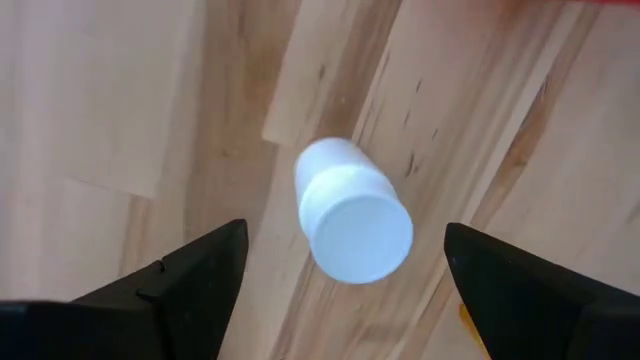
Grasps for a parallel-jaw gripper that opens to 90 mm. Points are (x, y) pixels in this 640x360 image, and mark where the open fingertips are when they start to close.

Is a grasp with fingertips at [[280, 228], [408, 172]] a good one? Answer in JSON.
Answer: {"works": true}

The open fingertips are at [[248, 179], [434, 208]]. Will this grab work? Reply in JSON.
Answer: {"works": true}

